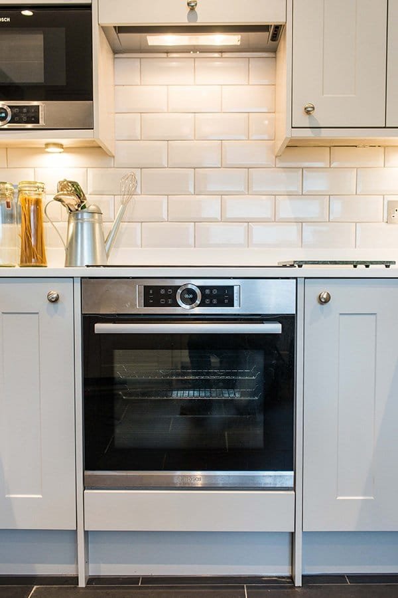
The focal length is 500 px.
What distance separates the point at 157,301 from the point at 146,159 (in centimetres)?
81

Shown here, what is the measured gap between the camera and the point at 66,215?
81.1 inches

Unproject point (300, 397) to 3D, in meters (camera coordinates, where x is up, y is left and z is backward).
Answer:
(-0.30, -0.31, -1.52)

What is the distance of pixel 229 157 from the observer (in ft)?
6.72

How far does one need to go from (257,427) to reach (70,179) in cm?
125

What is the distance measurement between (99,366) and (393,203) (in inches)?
53.1

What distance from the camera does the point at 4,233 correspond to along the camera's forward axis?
5.94 feet

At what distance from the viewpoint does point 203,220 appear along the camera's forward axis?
206 centimetres

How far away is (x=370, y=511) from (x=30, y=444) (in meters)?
1.06

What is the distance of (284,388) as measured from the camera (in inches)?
59.7

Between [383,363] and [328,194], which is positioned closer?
[383,363]

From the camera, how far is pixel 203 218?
2061 mm

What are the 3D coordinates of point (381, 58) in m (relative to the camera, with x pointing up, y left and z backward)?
(0.82, -0.63, -1.72)

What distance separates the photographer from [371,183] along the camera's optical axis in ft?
6.71

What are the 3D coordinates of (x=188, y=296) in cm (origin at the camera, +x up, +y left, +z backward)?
(1, 3, -150)

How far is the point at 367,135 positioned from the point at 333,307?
66cm

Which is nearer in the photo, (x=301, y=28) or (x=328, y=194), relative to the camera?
(x=301, y=28)

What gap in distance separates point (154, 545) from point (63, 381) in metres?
0.60

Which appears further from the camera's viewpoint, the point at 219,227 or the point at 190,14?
the point at 219,227

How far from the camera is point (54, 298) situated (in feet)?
4.92

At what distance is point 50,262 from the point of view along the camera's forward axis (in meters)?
2.07
